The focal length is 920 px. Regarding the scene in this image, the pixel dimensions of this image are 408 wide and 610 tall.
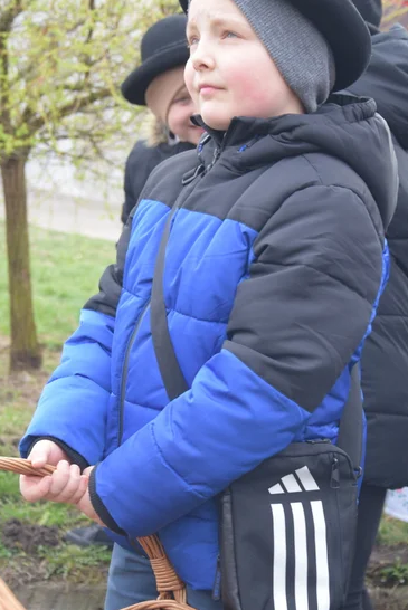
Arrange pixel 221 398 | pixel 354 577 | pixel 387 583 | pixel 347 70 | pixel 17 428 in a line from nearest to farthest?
pixel 221 398
pixel 347 70
pixel 354 577
pixel 387 583
pixel 17 428

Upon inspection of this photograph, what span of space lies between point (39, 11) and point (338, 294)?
323 cm

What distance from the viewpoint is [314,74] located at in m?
1.59

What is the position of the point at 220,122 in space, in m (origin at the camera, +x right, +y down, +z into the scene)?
(0.03, -0.32, 1.59)

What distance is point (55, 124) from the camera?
4.66 meters

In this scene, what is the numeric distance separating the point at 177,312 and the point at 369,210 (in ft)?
1.19

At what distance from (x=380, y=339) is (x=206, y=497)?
927 millimetres

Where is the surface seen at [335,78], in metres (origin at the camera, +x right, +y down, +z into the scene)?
(0.25, -0.42, 1.72)

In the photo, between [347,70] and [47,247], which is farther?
[47,247]

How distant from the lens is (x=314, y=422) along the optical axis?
1.51m

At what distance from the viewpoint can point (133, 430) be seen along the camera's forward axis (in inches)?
62.8

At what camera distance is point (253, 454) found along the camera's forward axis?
4.58 ft

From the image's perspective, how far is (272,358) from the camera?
1.39 m

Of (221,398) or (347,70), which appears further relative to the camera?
(347,70)

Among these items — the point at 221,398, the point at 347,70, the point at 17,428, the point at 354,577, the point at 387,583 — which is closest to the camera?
the point at 221,398

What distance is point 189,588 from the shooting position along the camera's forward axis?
5.20 feet

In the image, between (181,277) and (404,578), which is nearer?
(181,277)

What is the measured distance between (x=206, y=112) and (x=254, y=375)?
1.60ft

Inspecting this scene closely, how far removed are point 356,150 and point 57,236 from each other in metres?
10.3

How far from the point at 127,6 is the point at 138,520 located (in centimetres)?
324

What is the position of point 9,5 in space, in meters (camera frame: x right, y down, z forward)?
(-0.88, -1.36, 4.14)

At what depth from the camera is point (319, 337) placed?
1407 millimetres

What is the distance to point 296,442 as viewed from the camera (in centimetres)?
147
